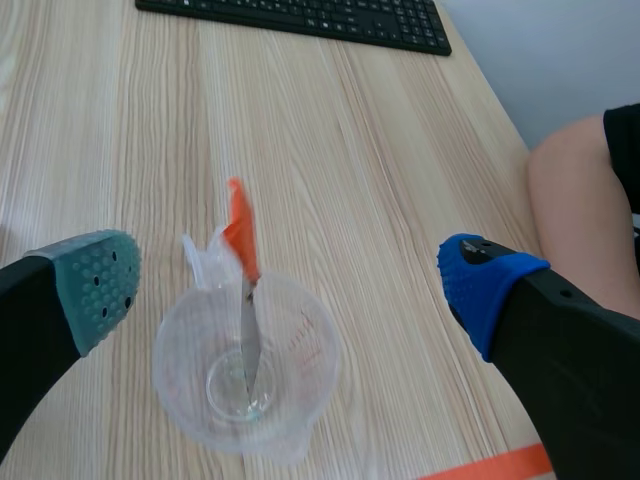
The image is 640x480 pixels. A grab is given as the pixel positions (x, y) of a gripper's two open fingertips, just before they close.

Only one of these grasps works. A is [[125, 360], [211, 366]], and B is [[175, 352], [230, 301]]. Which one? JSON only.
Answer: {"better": "A", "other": "too_narrow"}

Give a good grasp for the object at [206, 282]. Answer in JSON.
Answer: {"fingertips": [[137, 384], [258, 277]]}

